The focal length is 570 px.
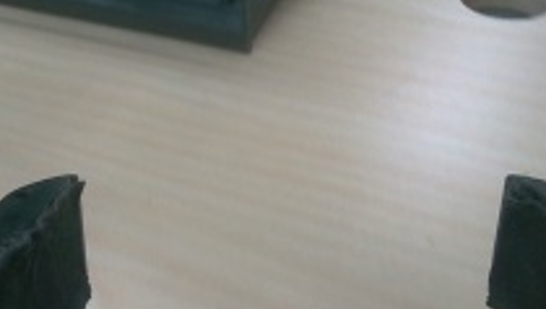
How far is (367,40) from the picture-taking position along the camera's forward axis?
1.020ft

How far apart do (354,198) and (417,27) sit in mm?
138

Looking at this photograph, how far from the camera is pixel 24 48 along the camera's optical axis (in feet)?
1.039

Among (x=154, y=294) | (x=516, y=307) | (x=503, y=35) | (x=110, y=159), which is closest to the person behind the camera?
(x=516, y=307)

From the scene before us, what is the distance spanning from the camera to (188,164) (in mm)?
241

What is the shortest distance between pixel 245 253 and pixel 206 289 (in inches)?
0.81

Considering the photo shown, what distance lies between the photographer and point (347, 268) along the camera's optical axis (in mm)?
200

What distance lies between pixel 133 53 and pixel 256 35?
69 mm

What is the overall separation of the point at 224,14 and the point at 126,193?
126 mm

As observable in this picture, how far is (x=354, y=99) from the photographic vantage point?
272 millimetres

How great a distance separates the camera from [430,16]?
12.88 inches

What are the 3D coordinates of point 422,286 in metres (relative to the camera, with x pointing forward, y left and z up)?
(0.193, -0.050, -0.045)

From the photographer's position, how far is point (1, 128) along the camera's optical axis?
0.263 meters

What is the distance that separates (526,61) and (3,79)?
27.1 cm

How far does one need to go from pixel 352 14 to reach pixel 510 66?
0.092m

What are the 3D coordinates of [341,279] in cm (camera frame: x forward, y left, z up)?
(19.6, -2.3, -4.3)

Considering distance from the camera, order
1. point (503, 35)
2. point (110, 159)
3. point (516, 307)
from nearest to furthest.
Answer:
point (516, 307)
point (110, 159)
point (503, 35)

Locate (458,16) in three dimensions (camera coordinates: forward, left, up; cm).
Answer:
(32.6, -10.4, 7.7)

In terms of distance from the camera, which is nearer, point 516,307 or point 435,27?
point 516,307

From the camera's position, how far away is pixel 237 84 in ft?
0.932

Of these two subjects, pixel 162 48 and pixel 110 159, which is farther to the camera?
pixel 162 48

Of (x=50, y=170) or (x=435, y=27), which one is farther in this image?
(x=435, y=27)

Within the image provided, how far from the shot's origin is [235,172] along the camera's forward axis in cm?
23.6
